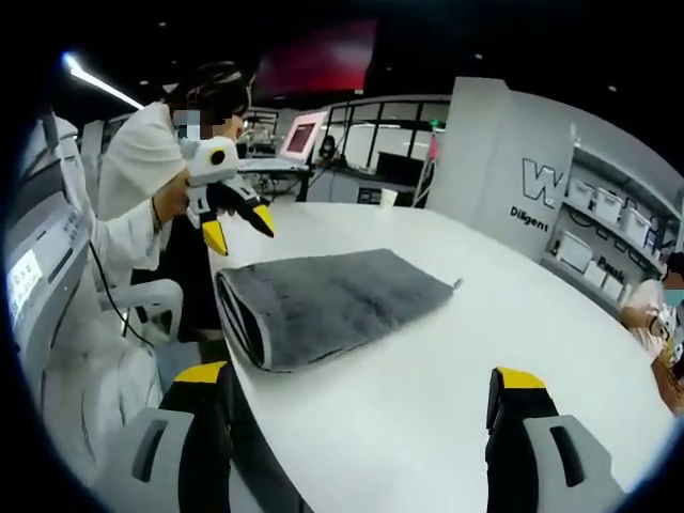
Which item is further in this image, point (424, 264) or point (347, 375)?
point (424, 264)

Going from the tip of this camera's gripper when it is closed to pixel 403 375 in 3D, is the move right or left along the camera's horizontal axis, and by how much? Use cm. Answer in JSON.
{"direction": "right", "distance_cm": 4.2}

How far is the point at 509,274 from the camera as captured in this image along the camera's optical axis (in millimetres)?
587

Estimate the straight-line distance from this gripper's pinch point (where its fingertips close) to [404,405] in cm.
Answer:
10.3

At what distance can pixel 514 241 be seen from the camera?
2186mm

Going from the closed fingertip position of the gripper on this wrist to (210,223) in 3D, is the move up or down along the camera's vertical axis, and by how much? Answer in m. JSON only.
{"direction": "up", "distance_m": 0.105}

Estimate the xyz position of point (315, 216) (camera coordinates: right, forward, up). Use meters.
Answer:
(-0.114, 0.662, 0.147)

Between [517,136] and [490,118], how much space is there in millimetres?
419

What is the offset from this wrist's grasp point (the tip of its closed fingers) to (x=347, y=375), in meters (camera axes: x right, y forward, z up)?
(-0.017, 0.078, -0.055)

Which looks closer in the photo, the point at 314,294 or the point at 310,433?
the point at 310,433

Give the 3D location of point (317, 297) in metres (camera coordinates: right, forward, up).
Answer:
(-0.048, 0.301, -0.044)

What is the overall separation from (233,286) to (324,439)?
0.204m

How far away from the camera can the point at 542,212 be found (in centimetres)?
184.9

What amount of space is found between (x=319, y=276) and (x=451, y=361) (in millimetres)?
231

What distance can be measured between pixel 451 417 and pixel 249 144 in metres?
4.796

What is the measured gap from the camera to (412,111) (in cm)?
333.0

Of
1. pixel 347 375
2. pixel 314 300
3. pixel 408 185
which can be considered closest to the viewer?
pixel 347 375

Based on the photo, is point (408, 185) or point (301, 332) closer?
point (301, 332)

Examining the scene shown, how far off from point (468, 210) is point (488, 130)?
1.095 meters

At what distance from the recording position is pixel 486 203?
7.681 feet

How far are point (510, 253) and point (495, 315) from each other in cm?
68.8

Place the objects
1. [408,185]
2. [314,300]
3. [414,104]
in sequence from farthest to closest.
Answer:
[414,104], [408,185], [314,300]

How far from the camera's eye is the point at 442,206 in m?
2.680

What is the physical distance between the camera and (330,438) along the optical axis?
141 millimetres

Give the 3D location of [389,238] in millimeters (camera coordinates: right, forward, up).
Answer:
(99, 611, 72)

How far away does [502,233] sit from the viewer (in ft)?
7.495

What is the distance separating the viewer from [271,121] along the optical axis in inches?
178.40
